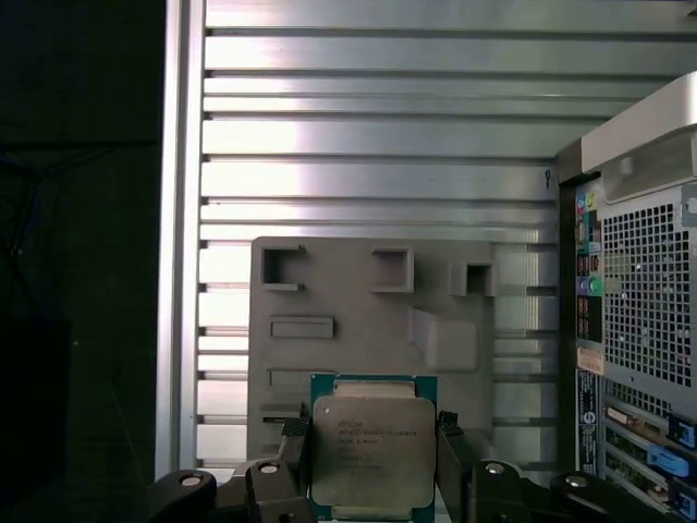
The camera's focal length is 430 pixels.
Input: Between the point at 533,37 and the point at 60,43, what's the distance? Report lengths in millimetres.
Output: ~1386 mm
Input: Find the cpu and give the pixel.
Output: 373,461
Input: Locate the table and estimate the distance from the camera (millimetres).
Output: 381,120, 400 mm
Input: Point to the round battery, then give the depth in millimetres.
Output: This image doesn't seem to have a round battery in it.
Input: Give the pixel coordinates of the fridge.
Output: I can't tell, because I don't see any fridge.
